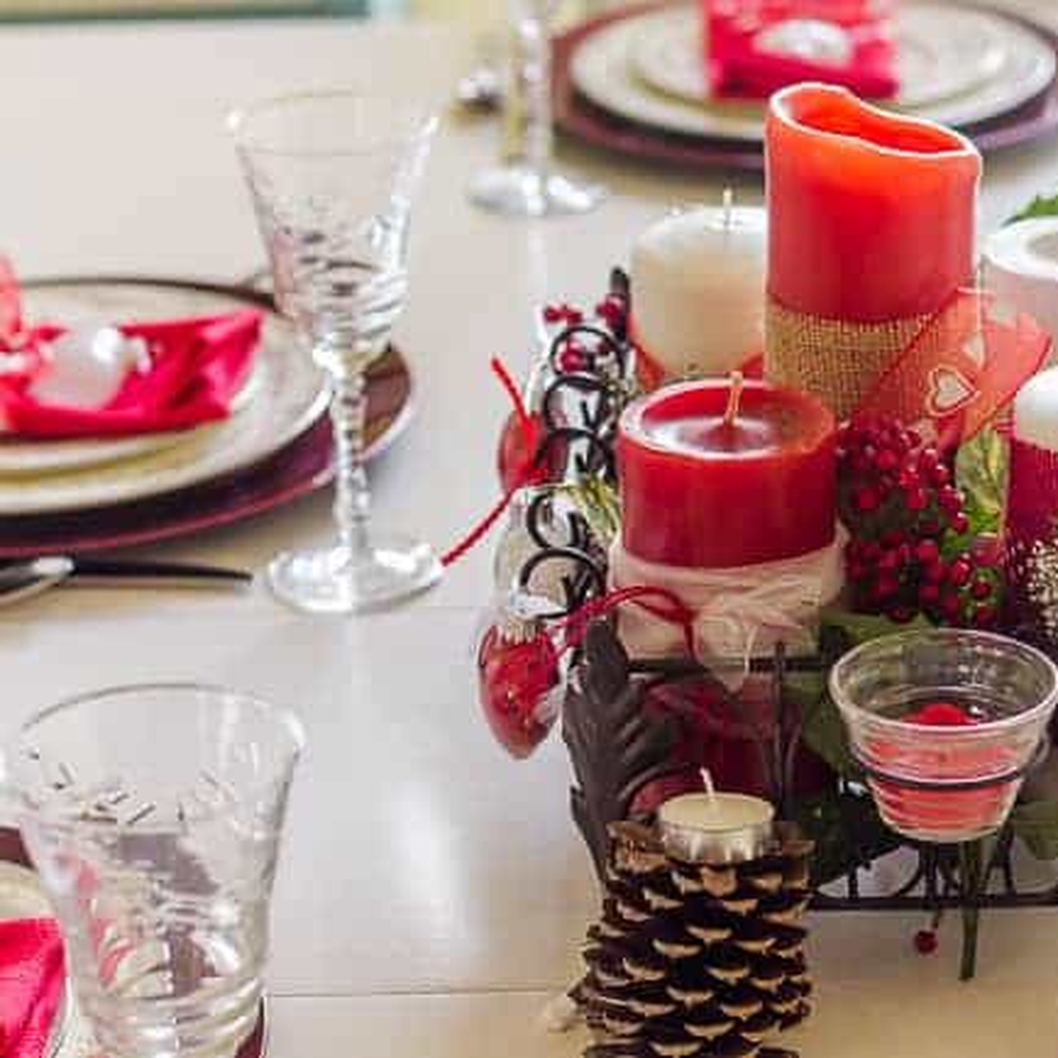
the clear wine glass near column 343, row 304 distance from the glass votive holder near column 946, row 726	41 cm
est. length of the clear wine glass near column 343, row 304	20 cm
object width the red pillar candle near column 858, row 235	7 cm
